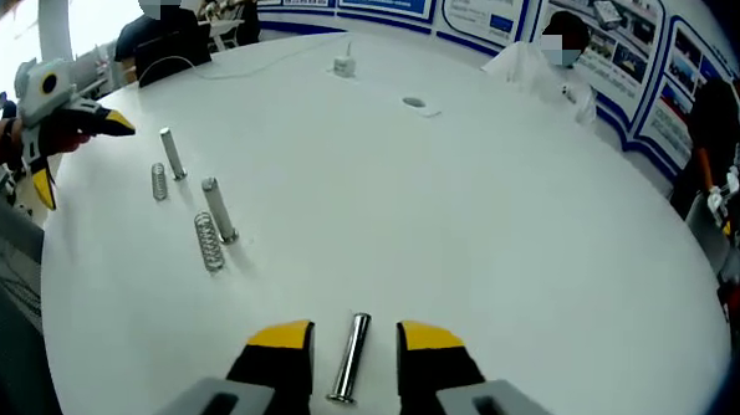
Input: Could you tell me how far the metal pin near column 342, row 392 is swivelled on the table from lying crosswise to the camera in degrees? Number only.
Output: 81
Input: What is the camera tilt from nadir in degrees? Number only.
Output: 45
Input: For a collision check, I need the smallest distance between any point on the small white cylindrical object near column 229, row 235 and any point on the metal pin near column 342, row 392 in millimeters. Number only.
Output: 108
